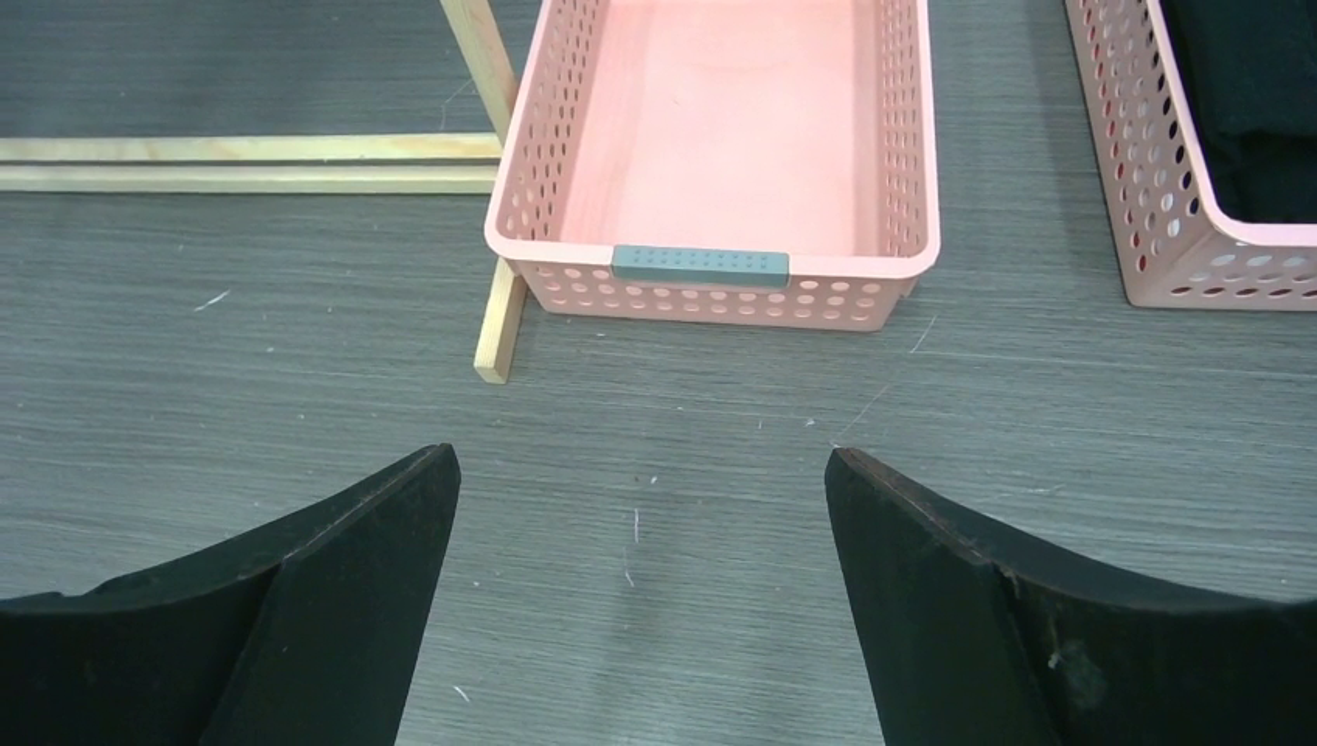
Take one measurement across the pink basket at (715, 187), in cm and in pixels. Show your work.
Physical size ~ 20.8 cm
Opposite edges: (500, 165), (935, 165)
Size in pixels = 935 - 500 = 435 px
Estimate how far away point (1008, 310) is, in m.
0.37
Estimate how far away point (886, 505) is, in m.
0.11
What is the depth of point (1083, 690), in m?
0.06
